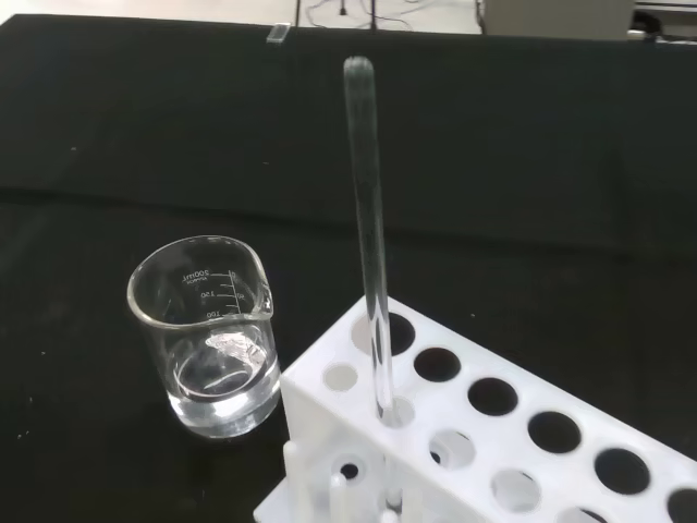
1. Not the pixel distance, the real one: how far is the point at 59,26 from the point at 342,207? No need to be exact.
That's roughly 491 mm.
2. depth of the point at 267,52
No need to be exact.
The point at 267,52 sits about 728 mm away.
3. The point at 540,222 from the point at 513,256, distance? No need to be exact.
I get 45 mm.
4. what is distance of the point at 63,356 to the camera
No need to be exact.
Roughly 430 mm from the viewpoint.
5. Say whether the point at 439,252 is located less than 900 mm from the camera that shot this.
Yep.
